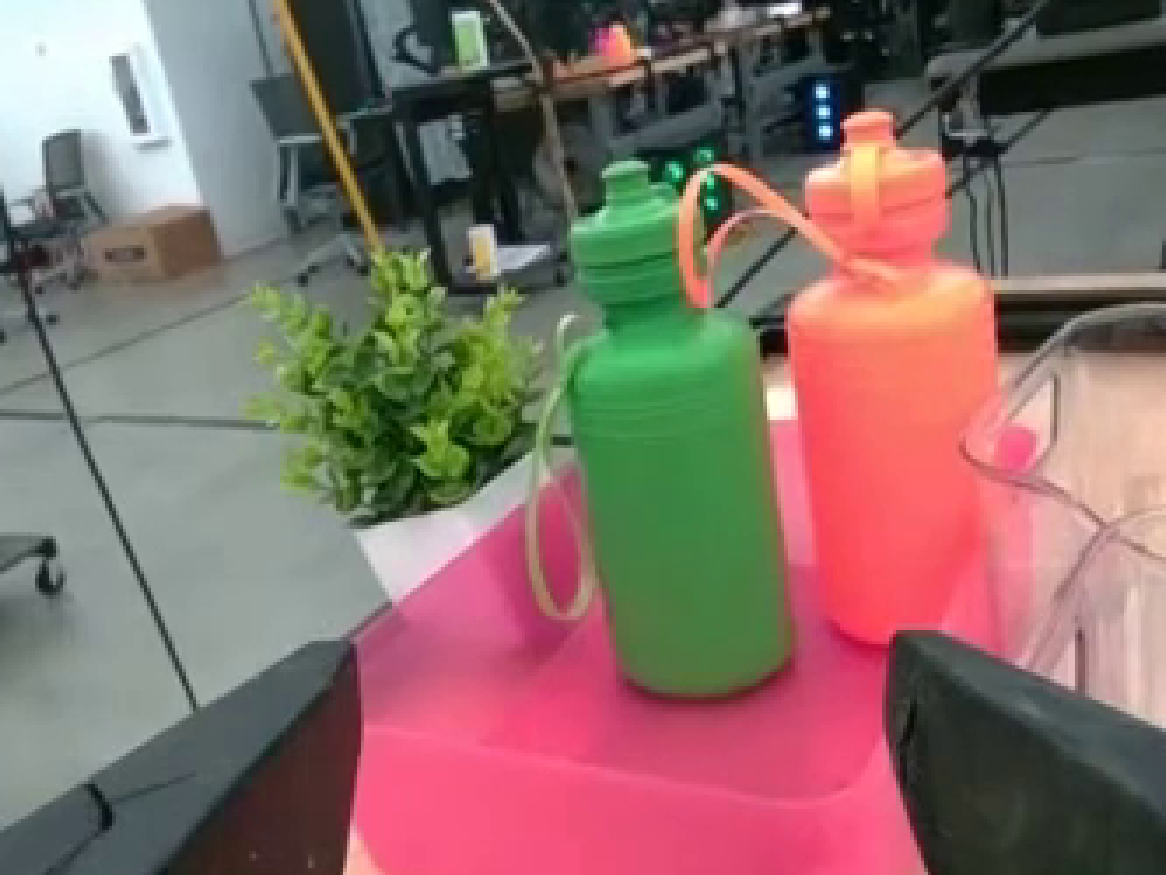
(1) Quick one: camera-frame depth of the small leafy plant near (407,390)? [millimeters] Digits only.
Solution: 451
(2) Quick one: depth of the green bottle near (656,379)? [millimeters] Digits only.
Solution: 380
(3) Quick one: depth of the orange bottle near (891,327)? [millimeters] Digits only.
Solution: 384
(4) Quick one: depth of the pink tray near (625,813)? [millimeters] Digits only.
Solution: 295
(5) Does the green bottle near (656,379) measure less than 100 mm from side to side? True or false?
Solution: true
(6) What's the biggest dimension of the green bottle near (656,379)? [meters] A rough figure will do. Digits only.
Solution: 0.19
